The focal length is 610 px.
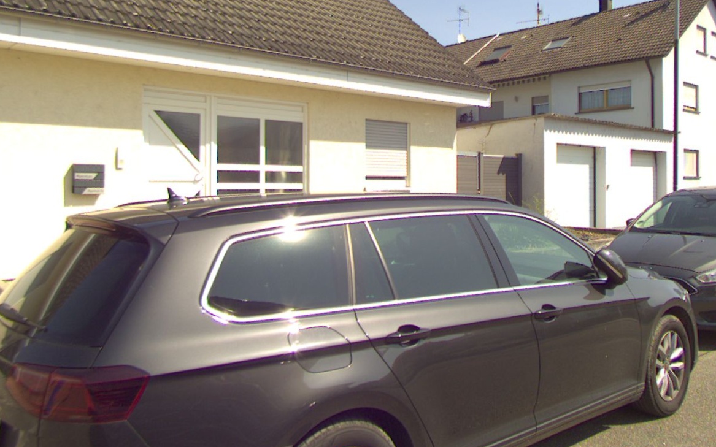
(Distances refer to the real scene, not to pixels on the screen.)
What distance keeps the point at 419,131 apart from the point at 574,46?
20.0 metres

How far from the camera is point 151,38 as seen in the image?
7.74 m

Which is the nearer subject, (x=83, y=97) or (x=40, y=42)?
(x=40, y=42)

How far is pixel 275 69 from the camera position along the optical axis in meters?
8.98

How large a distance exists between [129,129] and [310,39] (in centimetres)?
332

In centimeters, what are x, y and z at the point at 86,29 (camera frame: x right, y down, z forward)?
(-327, -225, 721)

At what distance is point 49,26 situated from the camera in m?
6.95

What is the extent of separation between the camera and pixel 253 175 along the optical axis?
375 inches

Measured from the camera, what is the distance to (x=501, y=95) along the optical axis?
31788 mm

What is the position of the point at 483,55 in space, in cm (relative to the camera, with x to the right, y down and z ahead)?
(707, -913, 3376)

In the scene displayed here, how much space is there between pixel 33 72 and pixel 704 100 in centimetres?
2761

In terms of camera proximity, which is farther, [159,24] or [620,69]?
[620,69]

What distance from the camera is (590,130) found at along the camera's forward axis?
49.5 ft

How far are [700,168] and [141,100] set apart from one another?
2602 cm

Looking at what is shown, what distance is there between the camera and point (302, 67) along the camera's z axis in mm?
9307

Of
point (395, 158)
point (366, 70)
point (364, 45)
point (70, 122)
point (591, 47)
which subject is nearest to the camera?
point (70, 122)

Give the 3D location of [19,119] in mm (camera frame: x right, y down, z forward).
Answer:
(-4083, -1209, 7323)

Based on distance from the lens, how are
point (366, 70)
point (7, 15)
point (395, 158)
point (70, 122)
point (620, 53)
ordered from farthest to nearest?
point (620, 53)
point (395, 158)
point (366, 70)
point (70, 122)
point (7, 15)

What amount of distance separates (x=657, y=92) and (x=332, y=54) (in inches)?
770

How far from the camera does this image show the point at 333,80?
9.69 meters

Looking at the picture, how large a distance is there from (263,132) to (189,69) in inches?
62.2

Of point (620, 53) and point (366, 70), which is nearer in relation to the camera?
point (366, 70)

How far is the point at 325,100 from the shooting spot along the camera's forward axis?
10.3 meters
